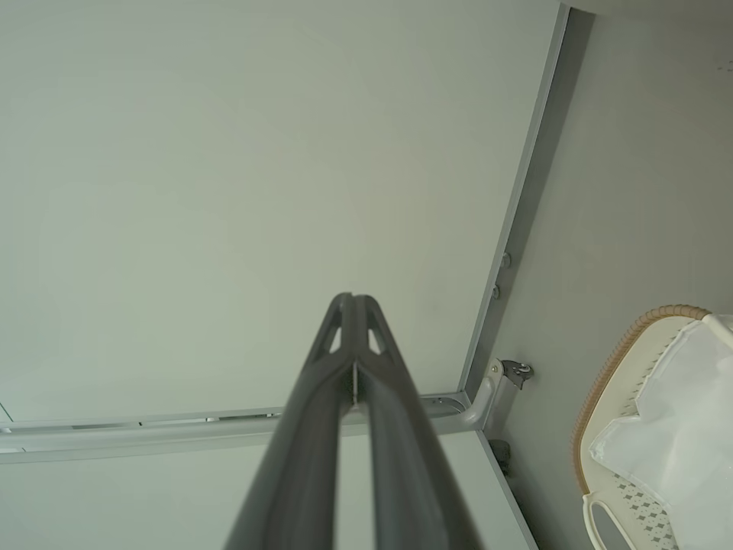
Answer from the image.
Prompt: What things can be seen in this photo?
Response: Gripper fingers, white panels, metal frame, caster wheel, lined basket, floor

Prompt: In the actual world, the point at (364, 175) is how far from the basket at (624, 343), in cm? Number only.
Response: 46.4

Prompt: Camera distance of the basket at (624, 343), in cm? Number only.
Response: 42.4

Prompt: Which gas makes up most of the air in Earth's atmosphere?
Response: Nitrogen

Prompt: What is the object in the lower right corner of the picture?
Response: It is a cream-coloured basket with a tan rim and a white liner or bag inside.

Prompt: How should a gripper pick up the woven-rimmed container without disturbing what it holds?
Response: Grip it firmly by the rim or handle and keep it level while lifting.

